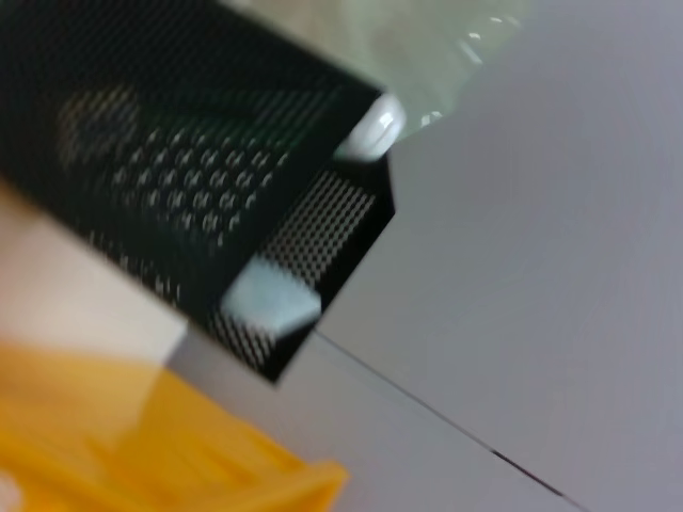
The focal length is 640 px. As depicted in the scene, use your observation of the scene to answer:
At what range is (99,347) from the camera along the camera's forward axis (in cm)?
30.9

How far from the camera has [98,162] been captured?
0.529 ft

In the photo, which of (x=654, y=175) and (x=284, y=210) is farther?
(x=654, y=175)

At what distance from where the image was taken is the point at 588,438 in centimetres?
34.9

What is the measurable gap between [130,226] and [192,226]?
0.015 meters

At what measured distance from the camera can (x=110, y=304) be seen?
0.298 meters

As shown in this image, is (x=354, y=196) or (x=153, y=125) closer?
(x=153, y=125)

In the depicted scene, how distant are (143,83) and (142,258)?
1.90 inches

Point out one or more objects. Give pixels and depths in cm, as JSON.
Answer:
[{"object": "pen holder", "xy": [215, 181], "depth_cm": 15.5}]

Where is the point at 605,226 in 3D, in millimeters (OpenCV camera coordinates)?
(149, -18, 378)

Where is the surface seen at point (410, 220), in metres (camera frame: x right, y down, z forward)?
(0.039, -0.023, 0.404)

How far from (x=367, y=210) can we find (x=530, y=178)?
0.206 metres

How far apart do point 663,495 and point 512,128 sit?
0.734ft

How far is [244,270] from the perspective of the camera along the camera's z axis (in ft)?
0.480

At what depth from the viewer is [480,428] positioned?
1.192ft

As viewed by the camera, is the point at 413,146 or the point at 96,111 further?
the point at 413,146

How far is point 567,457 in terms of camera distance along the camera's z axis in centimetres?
34.9

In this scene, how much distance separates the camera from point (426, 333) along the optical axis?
38.3 centimetres
